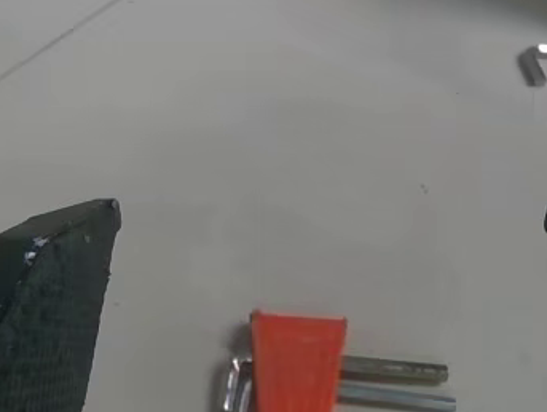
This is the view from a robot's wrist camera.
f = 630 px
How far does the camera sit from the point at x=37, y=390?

about 2.8 inches

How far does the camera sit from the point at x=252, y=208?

about 8.8 inches

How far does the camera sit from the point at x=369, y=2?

about 12.7 inches

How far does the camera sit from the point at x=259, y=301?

about 7.9 inches

